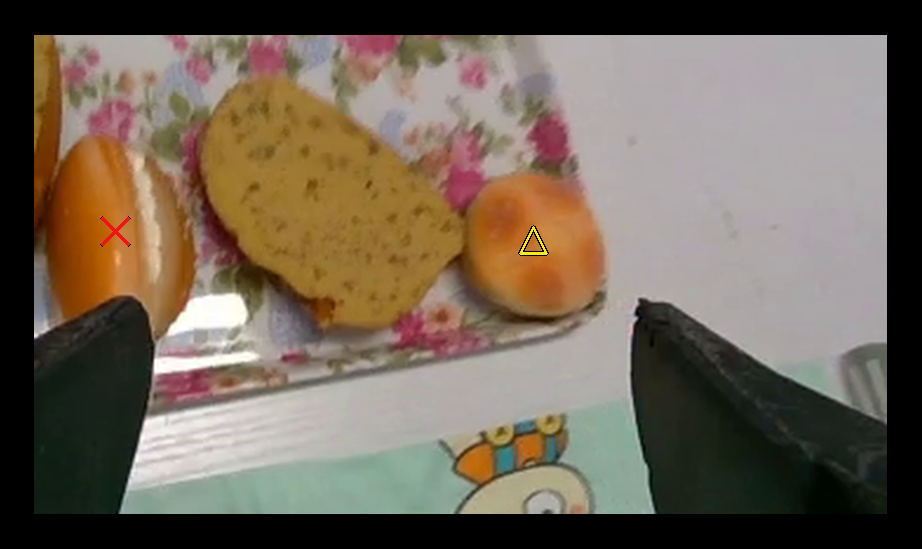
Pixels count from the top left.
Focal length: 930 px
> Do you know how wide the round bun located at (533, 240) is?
~0.063 metres
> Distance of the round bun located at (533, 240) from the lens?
~0.385 metres
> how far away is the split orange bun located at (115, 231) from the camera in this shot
~0.306 metres
